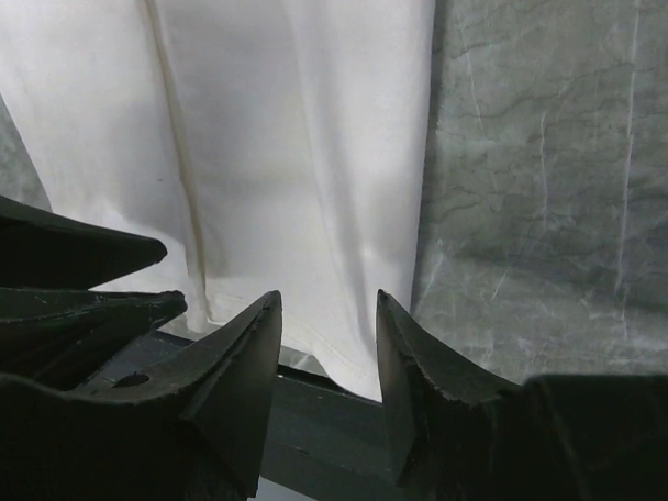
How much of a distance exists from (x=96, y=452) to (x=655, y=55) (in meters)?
0.145

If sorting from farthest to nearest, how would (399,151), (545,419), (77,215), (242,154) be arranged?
(77,215) → (242,154) → (399,151) → (545,419)

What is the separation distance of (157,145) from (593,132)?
0.189 metres

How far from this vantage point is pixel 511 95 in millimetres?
129

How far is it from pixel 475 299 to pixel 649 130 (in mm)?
82

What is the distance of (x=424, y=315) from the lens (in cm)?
18.7

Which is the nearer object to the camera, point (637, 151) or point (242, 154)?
point (637, 151)

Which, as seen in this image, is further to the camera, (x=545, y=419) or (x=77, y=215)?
(x=77, y=215)

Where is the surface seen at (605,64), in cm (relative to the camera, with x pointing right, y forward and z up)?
(7.4, 11.5, 5.1)

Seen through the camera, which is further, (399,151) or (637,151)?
(399,151)

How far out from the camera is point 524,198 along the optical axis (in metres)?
0.142

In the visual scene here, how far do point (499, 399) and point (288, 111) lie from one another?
0.150 metres

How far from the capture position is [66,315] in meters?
0.167

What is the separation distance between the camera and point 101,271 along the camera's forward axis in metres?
0.215

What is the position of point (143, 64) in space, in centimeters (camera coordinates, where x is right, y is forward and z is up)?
(-8.6, 19.4, 8.4)

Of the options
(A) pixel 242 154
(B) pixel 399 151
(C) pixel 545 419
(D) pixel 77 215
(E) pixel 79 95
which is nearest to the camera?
(C) pixel 545 419

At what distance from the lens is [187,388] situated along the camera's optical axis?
0.227ft

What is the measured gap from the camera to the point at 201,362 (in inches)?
3.41

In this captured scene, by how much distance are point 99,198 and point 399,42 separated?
20.9 cm

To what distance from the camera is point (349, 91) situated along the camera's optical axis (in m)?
0.154

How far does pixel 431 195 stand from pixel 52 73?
0.210 meters

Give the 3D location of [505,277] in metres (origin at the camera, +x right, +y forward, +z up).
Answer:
(0.064, 0.160, -0.010)

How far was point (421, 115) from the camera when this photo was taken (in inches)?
5.73
